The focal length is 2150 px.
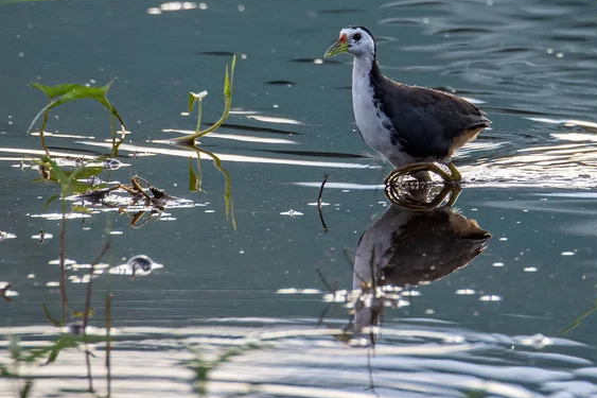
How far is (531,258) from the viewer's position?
9116 millimetres

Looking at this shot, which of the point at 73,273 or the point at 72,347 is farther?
the point at 73,273

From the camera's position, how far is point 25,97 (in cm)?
1616

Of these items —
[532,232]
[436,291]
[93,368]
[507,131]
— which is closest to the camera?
[93,368]

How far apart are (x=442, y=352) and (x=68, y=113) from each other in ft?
28.5

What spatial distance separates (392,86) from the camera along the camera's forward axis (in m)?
12.6

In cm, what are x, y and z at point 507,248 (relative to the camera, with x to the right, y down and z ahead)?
(91, 22, 943)

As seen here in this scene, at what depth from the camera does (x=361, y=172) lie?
42.0 ft

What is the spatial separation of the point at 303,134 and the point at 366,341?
7.58 meters

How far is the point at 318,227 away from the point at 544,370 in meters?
3.57

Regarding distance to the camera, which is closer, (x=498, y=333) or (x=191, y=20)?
(x=498, y=333)

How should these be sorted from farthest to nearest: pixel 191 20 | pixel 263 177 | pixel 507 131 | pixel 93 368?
1. pixel 191 20
2. pixel 507 131
3. pixel 263 177
4. pixel 93 368

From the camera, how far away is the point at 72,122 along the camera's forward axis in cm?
1480

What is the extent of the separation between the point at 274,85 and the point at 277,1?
21.1 ft

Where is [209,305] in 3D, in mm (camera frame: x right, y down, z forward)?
(-328, 391, 7938)

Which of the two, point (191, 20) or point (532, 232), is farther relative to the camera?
point (191, 20)

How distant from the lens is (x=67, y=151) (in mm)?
13275

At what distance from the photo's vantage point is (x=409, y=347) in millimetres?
7008

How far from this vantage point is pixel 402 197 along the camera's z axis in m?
11.7

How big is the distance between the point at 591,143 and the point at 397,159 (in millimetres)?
2263

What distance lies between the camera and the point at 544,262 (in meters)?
8.99

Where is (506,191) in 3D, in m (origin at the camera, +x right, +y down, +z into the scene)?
(1.13, -0.04, 11.76)

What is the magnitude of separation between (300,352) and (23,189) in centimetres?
478
